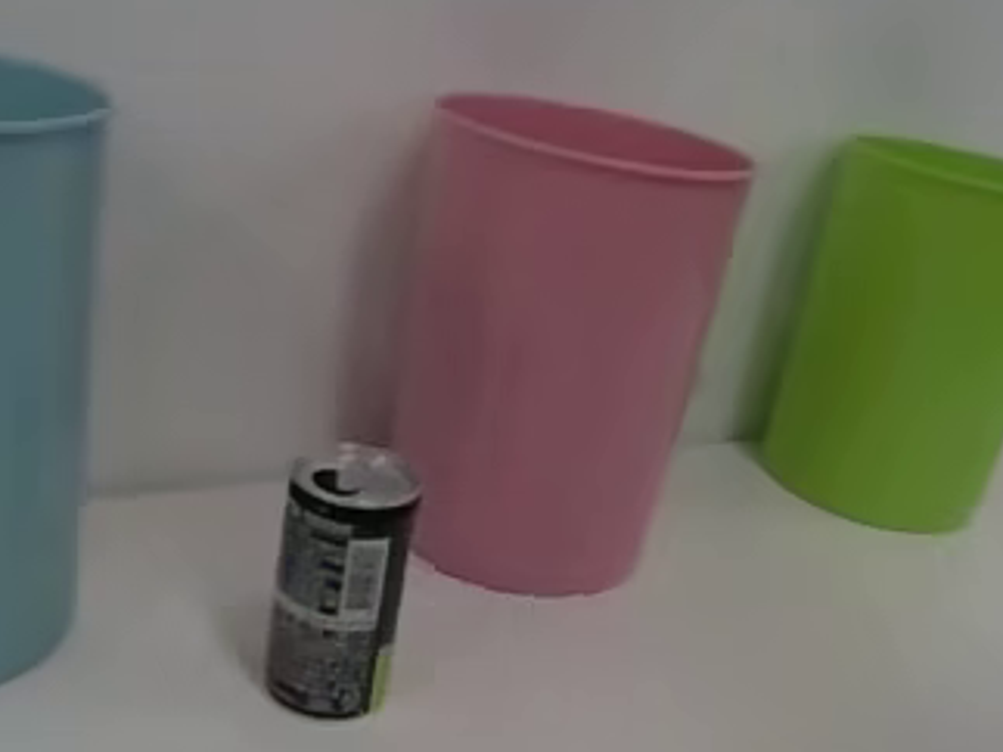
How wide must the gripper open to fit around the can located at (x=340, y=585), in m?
Approximately 0.049 meters.
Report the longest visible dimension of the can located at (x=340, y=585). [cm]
Approximately 11.1 centimeters.
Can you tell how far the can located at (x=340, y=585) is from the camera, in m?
Approximately 0.472 meters.
